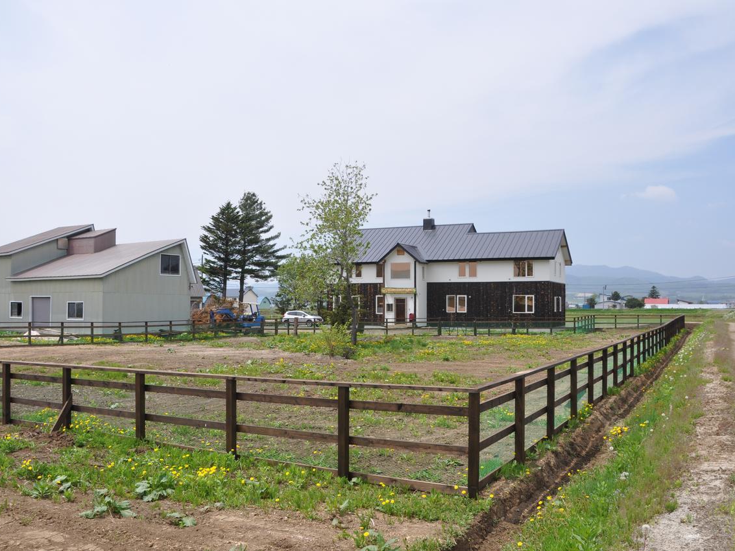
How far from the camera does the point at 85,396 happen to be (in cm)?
1269

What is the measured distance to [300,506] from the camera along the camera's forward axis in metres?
6.13

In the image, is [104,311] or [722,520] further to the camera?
[104,311]

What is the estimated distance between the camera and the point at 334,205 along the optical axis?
91.8ft

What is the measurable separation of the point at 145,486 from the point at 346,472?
7.17 feet

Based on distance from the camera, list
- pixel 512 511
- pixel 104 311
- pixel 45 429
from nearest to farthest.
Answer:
pixel 512 511 → pixel 45 429 → pixel 104 311

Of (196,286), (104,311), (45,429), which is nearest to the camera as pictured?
(45,429)

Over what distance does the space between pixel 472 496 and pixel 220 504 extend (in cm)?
263

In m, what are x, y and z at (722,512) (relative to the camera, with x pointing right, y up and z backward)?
(3.50, -2.33, -6.14)

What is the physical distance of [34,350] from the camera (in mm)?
24620

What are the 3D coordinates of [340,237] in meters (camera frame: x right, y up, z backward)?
(-1.23, 1.75, -28.35)

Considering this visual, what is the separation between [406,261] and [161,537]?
45.2 m

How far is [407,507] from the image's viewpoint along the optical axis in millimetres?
6124

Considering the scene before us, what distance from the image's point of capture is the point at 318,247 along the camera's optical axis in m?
28.5

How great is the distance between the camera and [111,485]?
658cm

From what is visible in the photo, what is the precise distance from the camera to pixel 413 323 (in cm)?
4033

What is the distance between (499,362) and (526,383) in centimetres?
729

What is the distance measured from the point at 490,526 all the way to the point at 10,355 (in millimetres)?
21337

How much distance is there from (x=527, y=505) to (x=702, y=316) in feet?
252

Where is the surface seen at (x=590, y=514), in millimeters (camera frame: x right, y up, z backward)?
(2285, -2450, -6366)

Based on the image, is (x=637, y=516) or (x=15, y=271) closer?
(x=637, y=516)

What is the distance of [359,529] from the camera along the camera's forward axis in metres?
5.62
